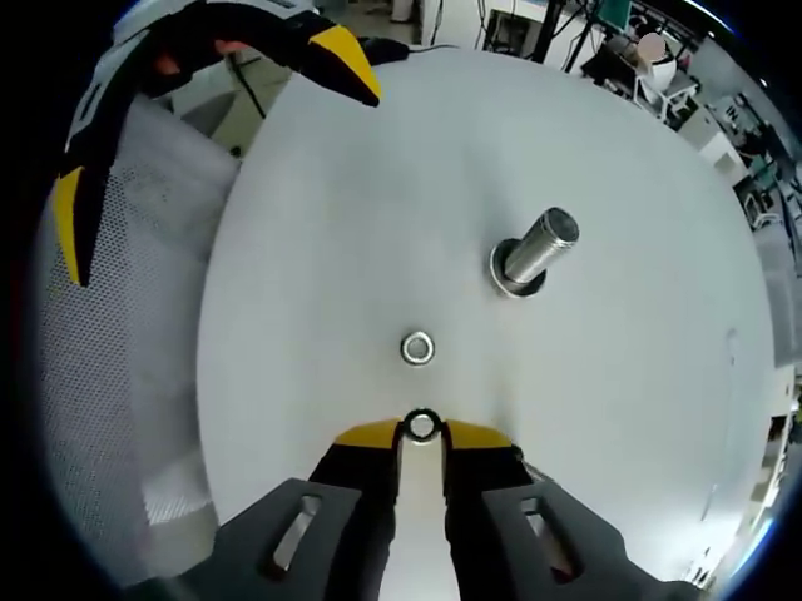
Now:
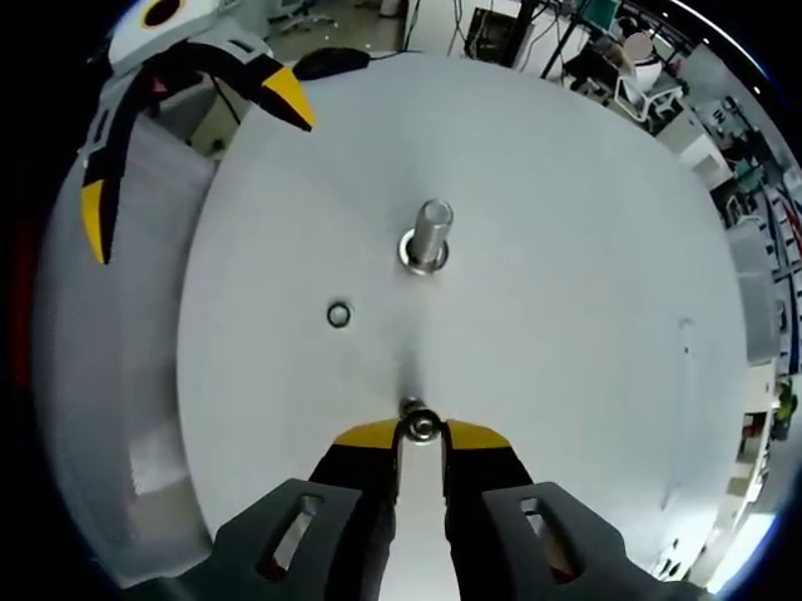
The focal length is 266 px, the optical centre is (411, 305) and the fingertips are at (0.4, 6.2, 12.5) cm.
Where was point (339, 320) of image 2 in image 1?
[420, 352]
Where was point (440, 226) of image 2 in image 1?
[565, 242]
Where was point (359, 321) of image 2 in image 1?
[444, 353]
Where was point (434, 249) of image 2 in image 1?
[539, 268]
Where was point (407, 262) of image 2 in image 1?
[500, 282]
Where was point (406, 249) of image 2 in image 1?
[498, 267]
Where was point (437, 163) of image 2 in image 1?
[508, 168]
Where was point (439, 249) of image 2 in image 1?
[543, 268]
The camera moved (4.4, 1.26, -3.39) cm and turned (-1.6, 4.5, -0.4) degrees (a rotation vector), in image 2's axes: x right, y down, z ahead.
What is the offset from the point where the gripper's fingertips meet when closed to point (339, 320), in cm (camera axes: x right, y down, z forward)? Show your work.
Same point in image 1: (420, 352)
Lens distortion: small
Without the rotation = (420, 352) rotated by (1.6, -4.5, 0.4) degrees = (399, 344)
Disparity in x = 399 - 339 = 60 px
Pixels from centre = 399 - 411 = -12 px
Depth = (focal length × move right - pixels from centre × move ahead) / disparity = (266 × 4.4 - (-12) × (-3.39)) / 60 = (1170.4 - 40.68) / 60 = 1129.72 / 60 = 18.8 cm
Right of the camera = (x - centre x) × depth / focal length = (339 - 411) × 18.8 / 266 = -5.1 cm
Down from the camera = (y - centre y) × depth / focal length = (320 - 305) × 18.8 / 266 = 1.1 cm
From the fingertips = (right, down, depth) - fingertips = (-5.1, 1.1, 18.8) - (0.4, 6.2, 12.5) = (-5.5, -5.1, 6.3) cm
Between the fingers? no
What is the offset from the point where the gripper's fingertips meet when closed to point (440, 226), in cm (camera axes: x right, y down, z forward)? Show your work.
Same point in image 1: (565, 242)
Lens distortion: too large to triangulate
Depth by eye ≈ 13.6 cm
Right of the camera ≈ 1.5 cm
Down from the camera ≈ -4.2 cm
From the fingertips = (right, down, depth) - fingertips = (1.5, -4.2, 13.6) - (0.4, 6.2, 12.5) = (1.1, -10.4, 1.1) cm
Between the fingers? no
